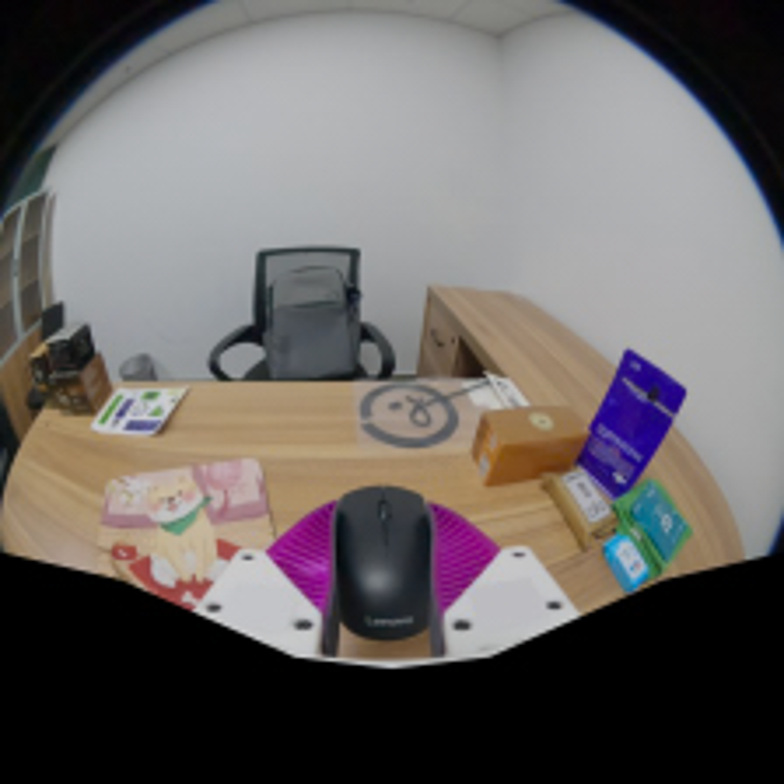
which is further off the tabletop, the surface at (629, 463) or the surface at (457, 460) The surface at (629, 463) is higher.
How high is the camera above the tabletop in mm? The camera is at 300 mm.
